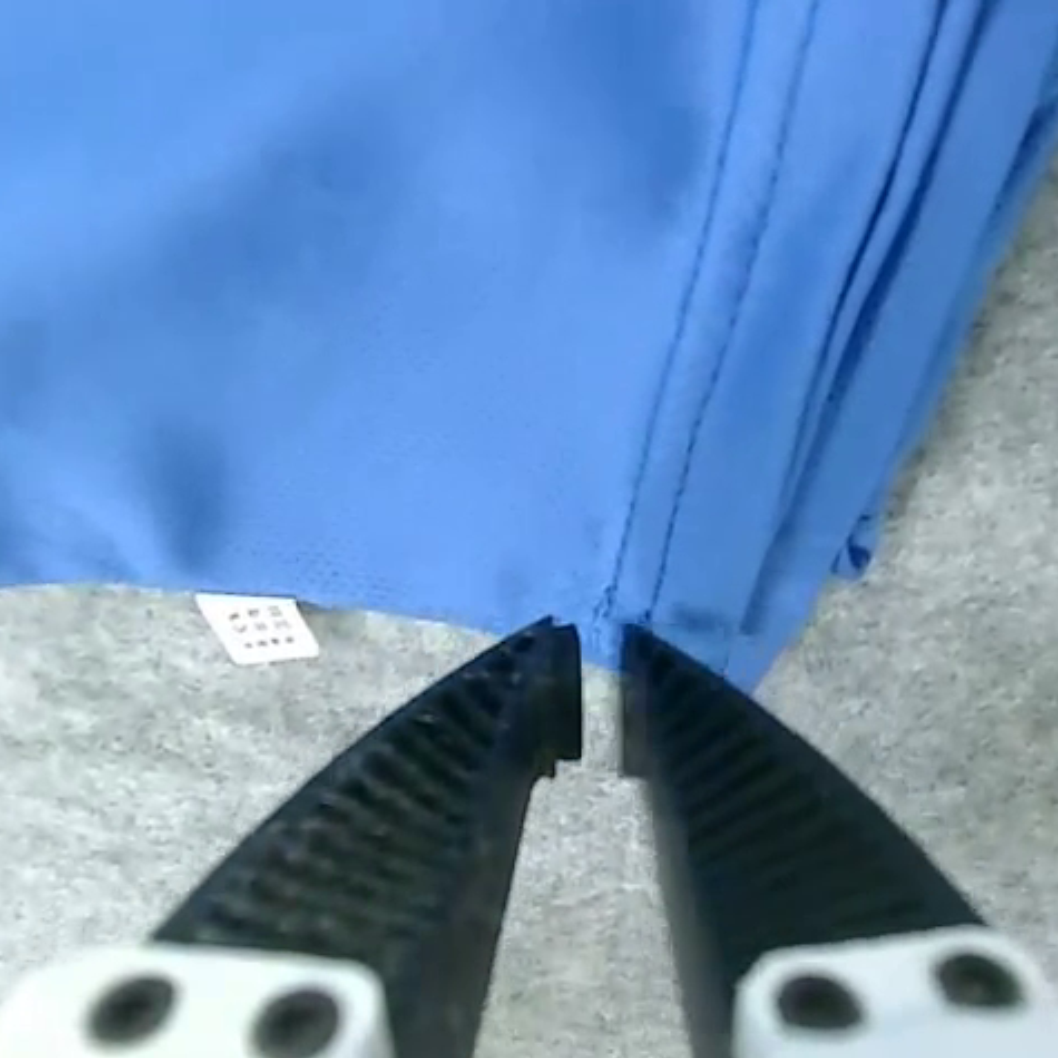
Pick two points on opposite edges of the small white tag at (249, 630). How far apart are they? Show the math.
Real size ≈ 1.8 cm
Opposite edges: (213, 628), (313, 634)
Size in pixels = √((313 - 213)² + (634 - 628)²) = 100 px
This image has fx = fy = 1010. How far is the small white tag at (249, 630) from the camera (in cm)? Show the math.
Distance = focal length · real size / size in pixels = 1010 · 1.8 / 100 = 18.2 cm
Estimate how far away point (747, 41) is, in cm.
10.7
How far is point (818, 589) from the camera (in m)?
0.145
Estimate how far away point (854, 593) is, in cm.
15.3
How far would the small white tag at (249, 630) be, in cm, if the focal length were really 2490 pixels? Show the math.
Distance = focal length · real size / size in pixels = 2490 · 1.8 / 100 = 44.8 cm
